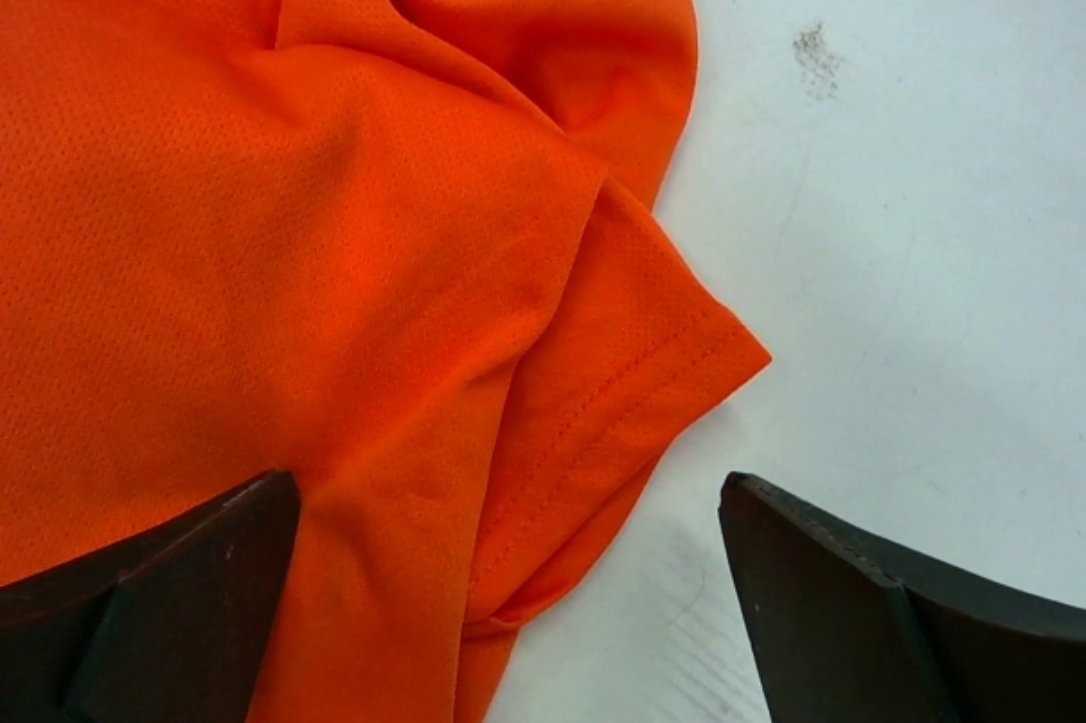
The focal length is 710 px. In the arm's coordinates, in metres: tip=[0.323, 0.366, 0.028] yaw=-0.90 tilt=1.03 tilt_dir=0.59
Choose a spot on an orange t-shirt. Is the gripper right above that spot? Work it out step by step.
Orange t-shirt: at (308, 216)
Going straight down, the gripper lands at: (499, 489)
Gap right in the image ≈ -0.040 m
Gap up in the image ≈ 0.052 m
Image right, in the arm's axes = (cos(yaw), sin(yaw)) = (cos(-0.90), sin(-0.90)) = (0.622, -0.783)
Image up, in the arm's axes = (-sin(yaw), cos(yaw)) = (0.783, 0.622)
Move = gap right × image right + gap up × image up = -0.040 × (0.622, -0.783) + 0.052 × (0.783, 0.622) = (0.016, 0.064) m
New position = tip + move = (0.323, 0.366) + (0.016, 0.064) = (0.339, 0.430) m
Length of the move = √(0.016² + 0.064²) = 0.066 m
Lined up (within 0.02 m)? 0.066 ≥ 0.02, so no
